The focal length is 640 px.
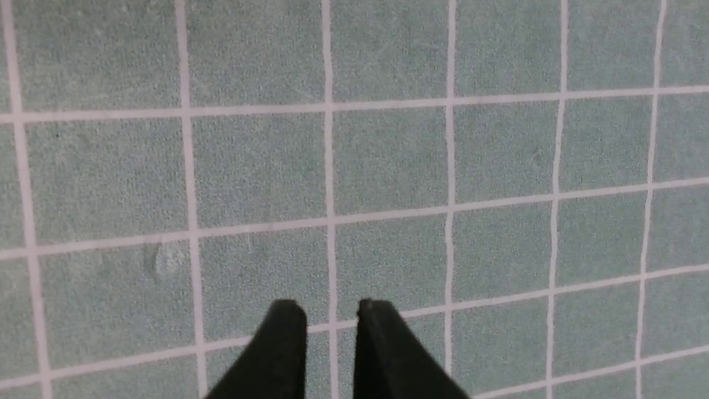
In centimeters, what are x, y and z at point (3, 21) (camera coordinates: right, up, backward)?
(-9.7, 4.9, -17.3)

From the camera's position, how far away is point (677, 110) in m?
0.273

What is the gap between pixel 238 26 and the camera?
0.198 m

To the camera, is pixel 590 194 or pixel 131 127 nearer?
pixel 131 127

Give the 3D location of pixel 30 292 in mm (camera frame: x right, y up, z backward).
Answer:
(-96, -28, -188)

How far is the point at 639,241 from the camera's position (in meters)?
0.278

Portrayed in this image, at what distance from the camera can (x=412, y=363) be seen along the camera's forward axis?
9.2 cm

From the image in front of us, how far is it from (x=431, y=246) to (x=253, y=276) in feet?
0.222

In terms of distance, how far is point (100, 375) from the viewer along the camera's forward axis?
0.200m

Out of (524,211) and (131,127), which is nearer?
(131,127)

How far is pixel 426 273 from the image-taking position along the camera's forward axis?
9.46 inches

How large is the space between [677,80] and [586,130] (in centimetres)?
4.8

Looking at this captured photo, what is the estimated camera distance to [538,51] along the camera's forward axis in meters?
0.243

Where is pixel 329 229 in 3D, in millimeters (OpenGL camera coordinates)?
(-9, -10, -222)

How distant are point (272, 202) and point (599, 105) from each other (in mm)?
136

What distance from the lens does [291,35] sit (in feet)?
0.673

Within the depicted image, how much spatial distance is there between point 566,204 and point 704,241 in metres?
0.079

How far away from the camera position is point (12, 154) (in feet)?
0.589

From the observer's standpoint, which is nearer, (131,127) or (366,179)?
(131,127)

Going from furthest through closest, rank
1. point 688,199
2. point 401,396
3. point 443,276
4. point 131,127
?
point 688,199 → point 443,276 → point 131,127 → point 401,396

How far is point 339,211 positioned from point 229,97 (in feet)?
0.180

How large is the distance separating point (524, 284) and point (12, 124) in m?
0.191

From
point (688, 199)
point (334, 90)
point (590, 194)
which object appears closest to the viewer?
point (334, 90)
